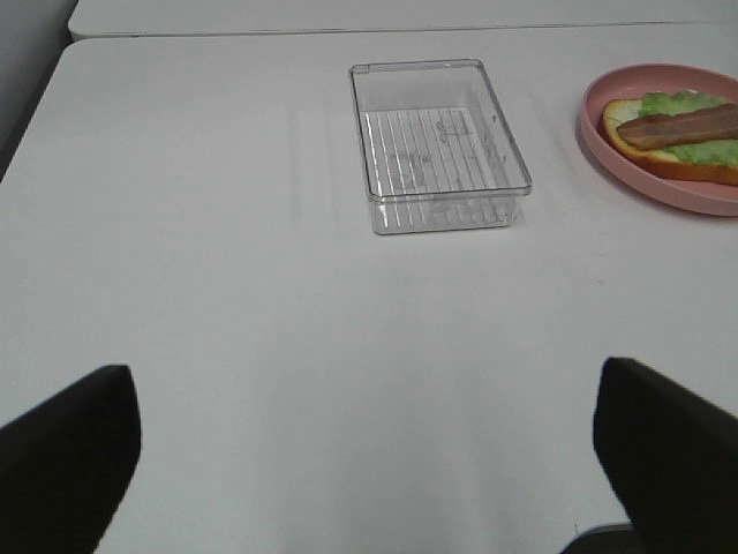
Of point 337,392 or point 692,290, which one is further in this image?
point 692,290

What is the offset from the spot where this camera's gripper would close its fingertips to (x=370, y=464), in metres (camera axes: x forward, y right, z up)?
(0.237, 0.003, -0.102)

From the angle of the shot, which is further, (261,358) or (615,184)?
(615,184)

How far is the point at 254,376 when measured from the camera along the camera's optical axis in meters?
0.396

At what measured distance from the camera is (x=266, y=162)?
0.542 meters

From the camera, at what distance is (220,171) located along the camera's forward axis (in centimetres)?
53.1

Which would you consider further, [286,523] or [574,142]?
[574,142]

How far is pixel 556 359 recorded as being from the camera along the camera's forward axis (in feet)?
1.344

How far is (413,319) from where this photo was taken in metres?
0.430

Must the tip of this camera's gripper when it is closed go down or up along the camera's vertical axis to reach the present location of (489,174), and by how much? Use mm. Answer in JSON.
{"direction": "up", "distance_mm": 104}

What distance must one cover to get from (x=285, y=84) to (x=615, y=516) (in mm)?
501

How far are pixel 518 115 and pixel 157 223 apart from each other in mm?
373

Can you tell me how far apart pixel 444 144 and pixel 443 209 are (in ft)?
0.387

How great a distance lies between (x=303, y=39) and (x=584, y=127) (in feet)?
1.116

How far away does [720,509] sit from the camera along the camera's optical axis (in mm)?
84

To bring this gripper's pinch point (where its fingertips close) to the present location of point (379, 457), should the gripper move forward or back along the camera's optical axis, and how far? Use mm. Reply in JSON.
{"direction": "forward", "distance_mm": 240}

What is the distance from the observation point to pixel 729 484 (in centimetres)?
8.2

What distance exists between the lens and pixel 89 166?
532 millimetres

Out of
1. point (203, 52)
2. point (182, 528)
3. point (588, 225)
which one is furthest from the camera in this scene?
point (203, 52)

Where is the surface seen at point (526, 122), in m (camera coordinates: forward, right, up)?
(0.589, 0.165, 0.133)

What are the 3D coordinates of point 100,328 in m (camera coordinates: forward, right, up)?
(0.419, -0.194, -0.056)

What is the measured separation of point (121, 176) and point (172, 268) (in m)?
0.128

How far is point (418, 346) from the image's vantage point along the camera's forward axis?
414 mm

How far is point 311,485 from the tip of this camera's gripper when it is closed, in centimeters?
25.6

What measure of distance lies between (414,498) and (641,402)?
27.2cm

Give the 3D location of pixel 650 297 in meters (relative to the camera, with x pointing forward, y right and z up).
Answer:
(0.448, 0.222, -0.036)

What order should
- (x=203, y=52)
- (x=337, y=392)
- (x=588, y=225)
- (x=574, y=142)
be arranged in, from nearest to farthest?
1. (x=337, y=392)
2. (x=588, y=225)
3. (x=574, y=142)
4. (x=203, y=52)
